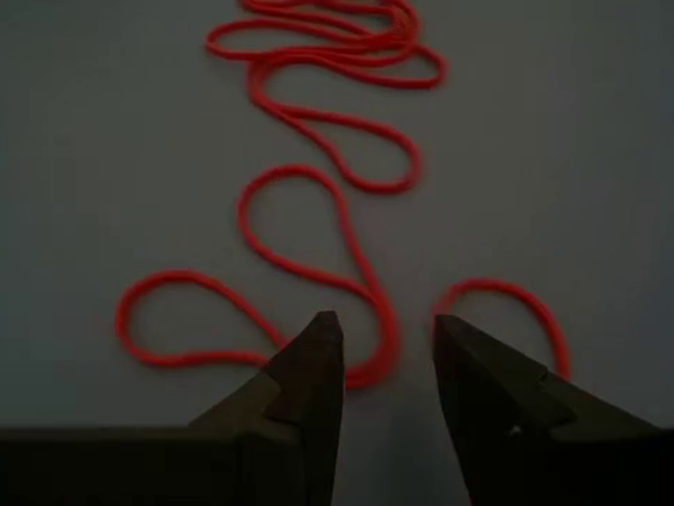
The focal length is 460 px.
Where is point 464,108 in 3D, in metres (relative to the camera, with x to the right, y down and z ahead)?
(0.050, -0.056, 0.176)

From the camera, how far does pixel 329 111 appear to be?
17.2 centimetres

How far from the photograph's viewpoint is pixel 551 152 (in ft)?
0.548

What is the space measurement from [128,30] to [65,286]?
11.8 cm

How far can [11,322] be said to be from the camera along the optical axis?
0.126 m

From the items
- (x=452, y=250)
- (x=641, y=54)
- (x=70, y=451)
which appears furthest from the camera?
(x=641, y=54)

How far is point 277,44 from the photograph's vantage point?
0.190m

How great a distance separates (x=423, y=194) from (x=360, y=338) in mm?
56

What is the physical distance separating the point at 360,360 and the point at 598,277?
8.1cm

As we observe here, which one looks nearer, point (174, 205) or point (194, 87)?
point (174, 205)

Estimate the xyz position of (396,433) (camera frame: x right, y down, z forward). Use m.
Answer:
(0.015, 0.046, 0.116)

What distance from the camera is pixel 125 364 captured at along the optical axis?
0.122m

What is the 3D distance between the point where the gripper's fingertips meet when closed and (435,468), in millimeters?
36

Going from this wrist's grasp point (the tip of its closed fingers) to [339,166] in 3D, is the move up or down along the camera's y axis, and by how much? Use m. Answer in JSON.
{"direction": "up", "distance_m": 0.050}

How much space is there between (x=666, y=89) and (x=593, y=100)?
3.7 centimetres

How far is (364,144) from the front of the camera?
0.165 m

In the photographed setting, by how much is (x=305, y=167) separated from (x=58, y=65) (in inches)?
4.28

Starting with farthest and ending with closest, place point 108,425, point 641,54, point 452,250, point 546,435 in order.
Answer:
1. point 641,54
2. point 452,250
3. point 108,425
4. point 546,435

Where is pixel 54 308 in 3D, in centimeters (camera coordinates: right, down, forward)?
(-7.9, 1.6, 12.9)

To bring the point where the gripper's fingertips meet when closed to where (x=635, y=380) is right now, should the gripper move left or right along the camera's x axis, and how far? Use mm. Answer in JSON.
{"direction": "right", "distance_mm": 72}

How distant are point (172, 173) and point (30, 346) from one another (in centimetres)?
6.6

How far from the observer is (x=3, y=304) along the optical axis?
5.06 inches

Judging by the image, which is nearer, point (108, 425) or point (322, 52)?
point (108, 425)

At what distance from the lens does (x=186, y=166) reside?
156mm

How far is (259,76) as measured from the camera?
0.585 ft

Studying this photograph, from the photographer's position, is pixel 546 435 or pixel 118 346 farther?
pixel 118 346

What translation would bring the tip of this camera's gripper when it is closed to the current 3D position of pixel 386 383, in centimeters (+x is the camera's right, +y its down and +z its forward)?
(0.0, 1.5, 1.3)
